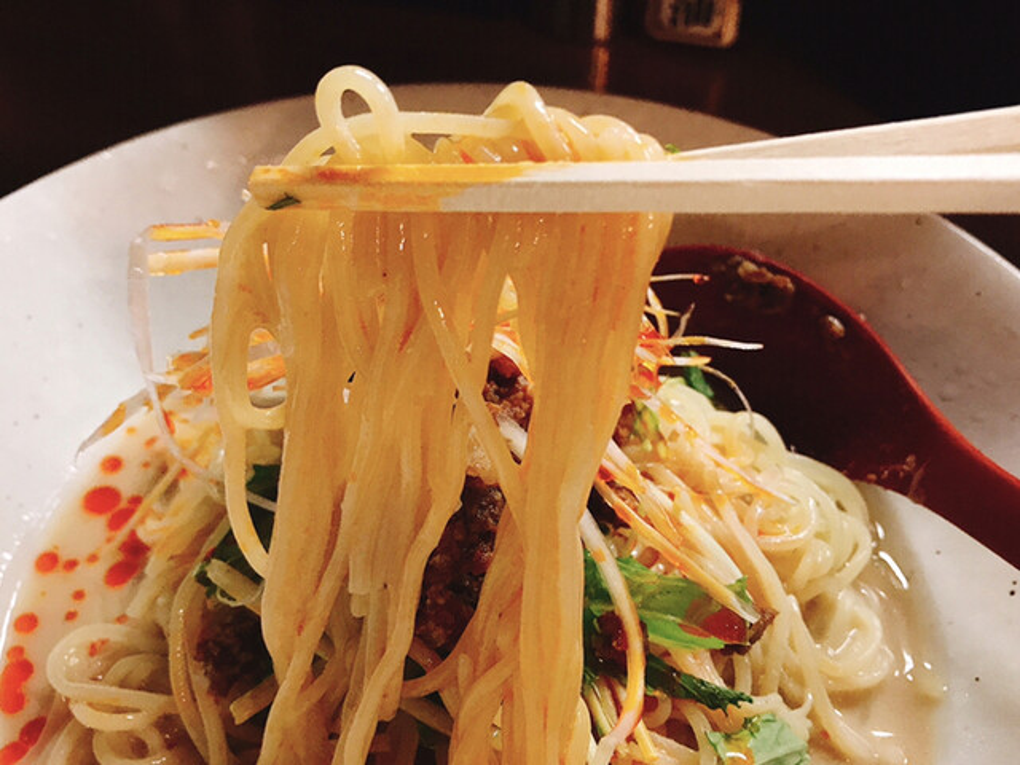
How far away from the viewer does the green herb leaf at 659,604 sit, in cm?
21.7 cm
